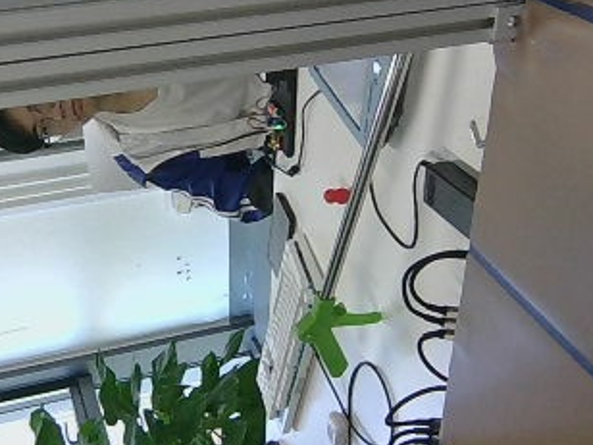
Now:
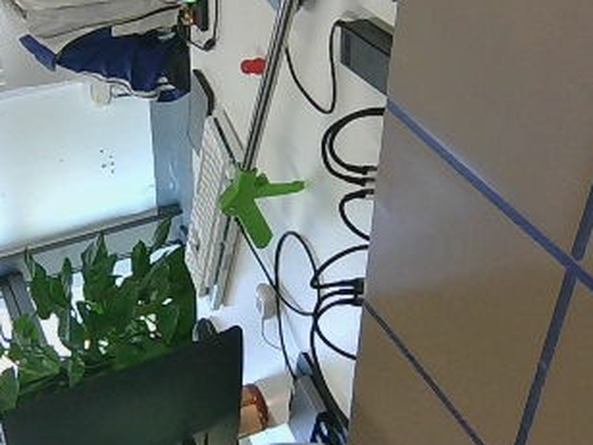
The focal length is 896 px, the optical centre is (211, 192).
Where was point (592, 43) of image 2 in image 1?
out of view
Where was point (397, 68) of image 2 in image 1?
[481, 216]
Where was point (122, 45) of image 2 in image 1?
[208, 167]
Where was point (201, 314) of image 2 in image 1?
[270, 436]
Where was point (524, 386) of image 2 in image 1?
out of view
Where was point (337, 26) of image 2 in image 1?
[422, 165]
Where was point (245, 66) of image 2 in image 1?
[328, 195]
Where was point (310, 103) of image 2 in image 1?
[392, 236]
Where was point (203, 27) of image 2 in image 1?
[288, 153]
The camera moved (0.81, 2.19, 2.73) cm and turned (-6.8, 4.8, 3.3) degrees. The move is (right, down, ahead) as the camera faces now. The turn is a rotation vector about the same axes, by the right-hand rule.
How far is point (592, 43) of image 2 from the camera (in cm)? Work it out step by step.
Same point in image 1: out of view, so can't triangulate
Depth by eye ≈ 54.1 cm
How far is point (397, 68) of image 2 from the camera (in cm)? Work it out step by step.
Same point in image 1: (481, 216)
Lens distortion: small
Corrected for the turn = (481, 216) rotated by (6.8, -4.8, -3.3) degrees = (400, 97)
Disparity in y = 97 - 68 = 29 px
Pixels from centre = 97 - 192 = -95 px
Depth = (focal length · move down - pixels from centre · move ahead) / disparity = (896 · 2.19 - (-95) · 2.73) / 29 = (1962.24 - (-259.35)) / 29 = 2221.59 / 29 = 76.6 cm
